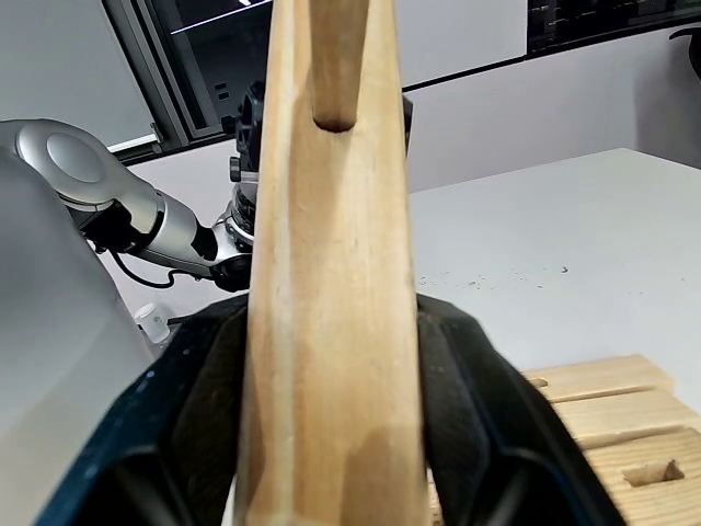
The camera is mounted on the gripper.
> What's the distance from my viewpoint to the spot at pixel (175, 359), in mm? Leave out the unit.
63
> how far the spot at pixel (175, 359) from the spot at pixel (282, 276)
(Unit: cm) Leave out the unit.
2.8
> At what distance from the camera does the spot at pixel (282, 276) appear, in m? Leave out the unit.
0.078
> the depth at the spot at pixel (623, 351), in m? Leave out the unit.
0.319
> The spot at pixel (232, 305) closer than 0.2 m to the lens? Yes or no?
Yes.
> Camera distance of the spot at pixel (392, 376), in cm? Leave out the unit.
7.2
